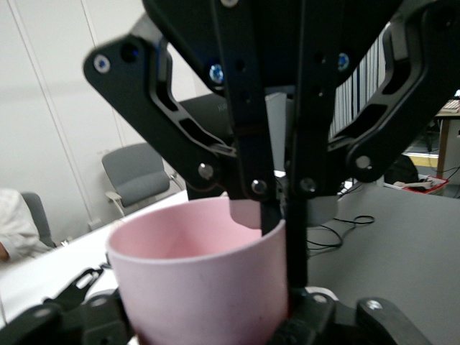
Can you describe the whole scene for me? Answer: A black mechanical gripper with metal screws fills much of the view, with its fingers at the rim of a pink cup. Behind it are a white surface and a gray surface with a dark cable lying on it. Further back there are gray chairs by a pale wall, and part of a person in white is visible at the left edge.
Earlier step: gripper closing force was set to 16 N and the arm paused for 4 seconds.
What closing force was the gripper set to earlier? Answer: 16 N
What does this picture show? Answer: A black robotic gripper is positioned at a pink cup, with a table and office chairs behind it.
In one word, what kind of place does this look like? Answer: Office
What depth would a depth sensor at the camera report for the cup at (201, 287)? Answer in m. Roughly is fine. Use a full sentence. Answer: The cup at (201, 287) is at a depth of 0.09 m.
